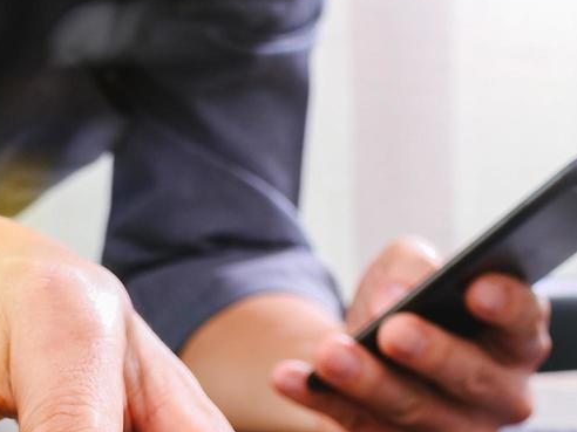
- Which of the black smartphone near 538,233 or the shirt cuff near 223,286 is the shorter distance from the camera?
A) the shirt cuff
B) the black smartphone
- B
